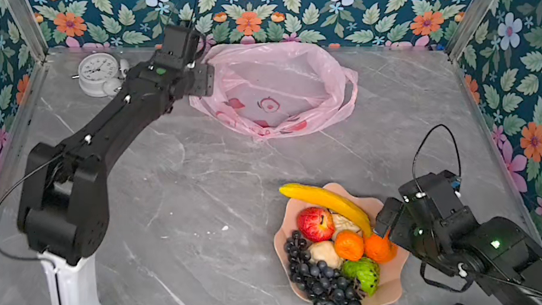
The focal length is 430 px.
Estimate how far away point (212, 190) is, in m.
0.970
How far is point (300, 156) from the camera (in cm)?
101.0
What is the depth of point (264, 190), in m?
0.969
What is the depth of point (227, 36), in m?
1.239
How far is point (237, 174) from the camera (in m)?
0.979
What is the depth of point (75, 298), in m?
0.585
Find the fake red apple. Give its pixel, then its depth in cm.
(317, 223), 84.1 cm
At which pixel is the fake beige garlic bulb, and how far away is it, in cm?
(324, 250), 81.7 cm
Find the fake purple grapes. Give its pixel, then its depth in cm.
(327, 287), 74.9 cm
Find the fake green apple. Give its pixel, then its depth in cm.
(367, 272), 77.3 cm
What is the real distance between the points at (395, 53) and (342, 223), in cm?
58.3
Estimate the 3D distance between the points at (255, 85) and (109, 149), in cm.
65.2
